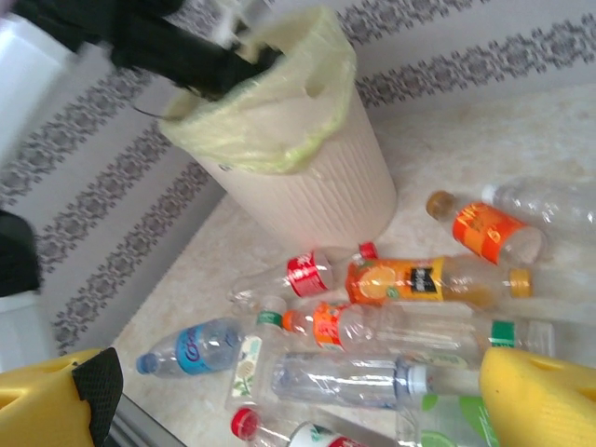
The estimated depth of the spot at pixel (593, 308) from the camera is 0.354m.
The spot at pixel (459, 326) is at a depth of 0.365m.
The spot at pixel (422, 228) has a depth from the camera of 0.534m.
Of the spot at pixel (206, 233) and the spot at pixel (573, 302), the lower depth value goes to the spot at pixel (573, 302).
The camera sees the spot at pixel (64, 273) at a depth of 0.742m.
